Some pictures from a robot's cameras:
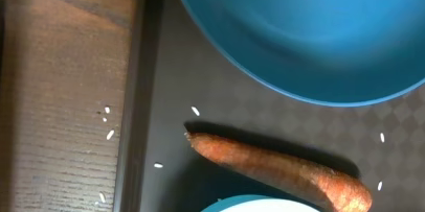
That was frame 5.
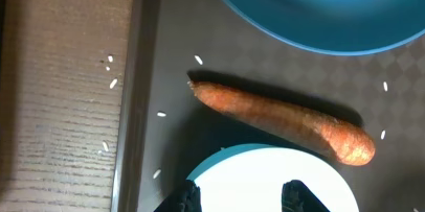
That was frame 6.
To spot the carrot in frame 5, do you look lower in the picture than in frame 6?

yes

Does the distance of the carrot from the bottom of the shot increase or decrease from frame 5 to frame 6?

increase

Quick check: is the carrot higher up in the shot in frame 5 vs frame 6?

no

